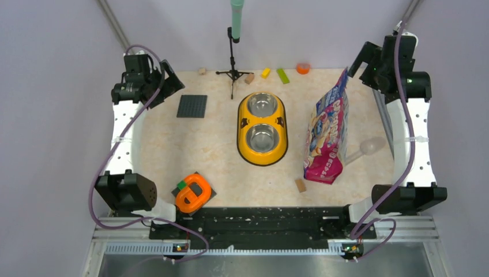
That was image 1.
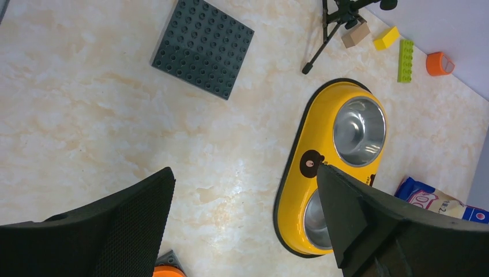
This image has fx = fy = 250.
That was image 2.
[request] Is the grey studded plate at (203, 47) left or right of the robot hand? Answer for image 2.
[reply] left
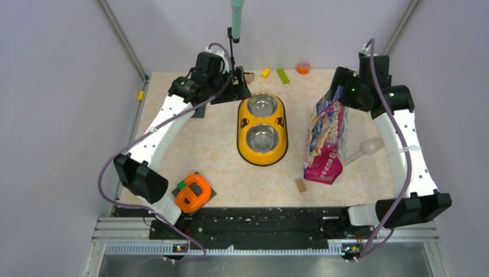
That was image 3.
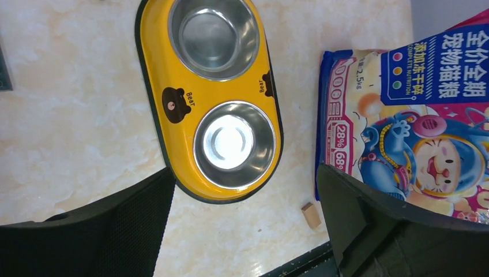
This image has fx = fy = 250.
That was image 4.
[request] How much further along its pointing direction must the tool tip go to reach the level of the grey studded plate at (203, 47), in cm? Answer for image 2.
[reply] approximately 28 cm
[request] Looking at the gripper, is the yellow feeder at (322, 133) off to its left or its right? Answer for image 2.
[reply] right
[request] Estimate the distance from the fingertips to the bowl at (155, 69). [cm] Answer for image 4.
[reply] approximately 27 cm
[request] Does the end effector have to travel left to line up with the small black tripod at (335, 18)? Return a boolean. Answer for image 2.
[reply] false
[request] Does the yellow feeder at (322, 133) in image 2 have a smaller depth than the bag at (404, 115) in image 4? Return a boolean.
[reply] false
